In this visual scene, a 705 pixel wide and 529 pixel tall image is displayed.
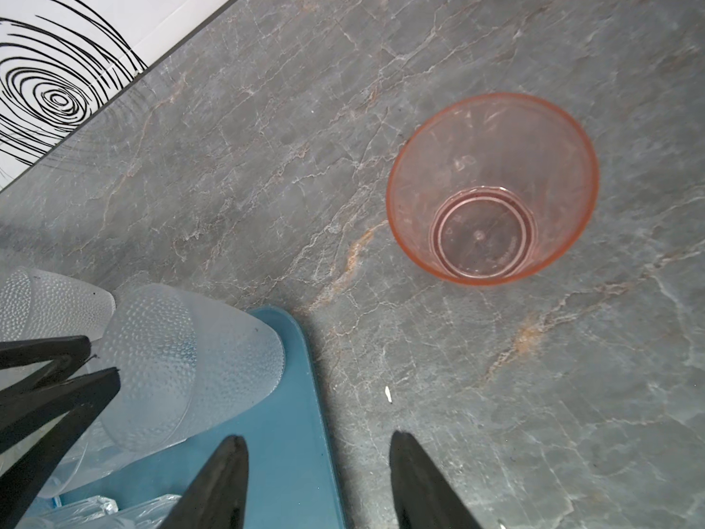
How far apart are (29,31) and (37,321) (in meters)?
0.340

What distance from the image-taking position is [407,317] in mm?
210

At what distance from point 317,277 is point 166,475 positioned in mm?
202

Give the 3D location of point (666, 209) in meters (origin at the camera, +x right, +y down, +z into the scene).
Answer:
(0.152, -0.025, 0.177)

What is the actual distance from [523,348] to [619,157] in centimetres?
10.7

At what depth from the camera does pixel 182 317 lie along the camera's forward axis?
149 mm

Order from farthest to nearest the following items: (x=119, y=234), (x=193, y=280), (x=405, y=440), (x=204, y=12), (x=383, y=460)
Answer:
1. (x=204, y=12)
2. (x=119, y=234)
3. (x=193, y=280)
4. (x=383, y=460)
5. (x=405, y=440)

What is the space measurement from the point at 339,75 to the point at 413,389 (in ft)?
0.756

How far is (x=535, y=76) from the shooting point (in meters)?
0.210

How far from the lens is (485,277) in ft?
0.646

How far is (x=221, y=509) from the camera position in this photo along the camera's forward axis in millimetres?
68

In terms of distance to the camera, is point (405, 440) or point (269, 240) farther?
point (269, 240)

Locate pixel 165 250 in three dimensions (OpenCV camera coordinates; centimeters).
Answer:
(-19.1, -1.3, 30.4)

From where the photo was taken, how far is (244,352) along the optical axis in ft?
0.593

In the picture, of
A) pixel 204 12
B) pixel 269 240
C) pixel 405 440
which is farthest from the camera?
pixel 204 12

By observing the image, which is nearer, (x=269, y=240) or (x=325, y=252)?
(x=325, y=252)

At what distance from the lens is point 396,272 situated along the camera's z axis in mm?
218

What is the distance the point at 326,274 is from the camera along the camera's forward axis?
236 mm

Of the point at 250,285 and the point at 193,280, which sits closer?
the point at 250,285

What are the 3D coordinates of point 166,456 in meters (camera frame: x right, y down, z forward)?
(-0.158, 0.152, 0.252)

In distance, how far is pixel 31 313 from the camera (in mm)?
242

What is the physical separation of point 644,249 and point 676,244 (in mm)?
12

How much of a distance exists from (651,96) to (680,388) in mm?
137
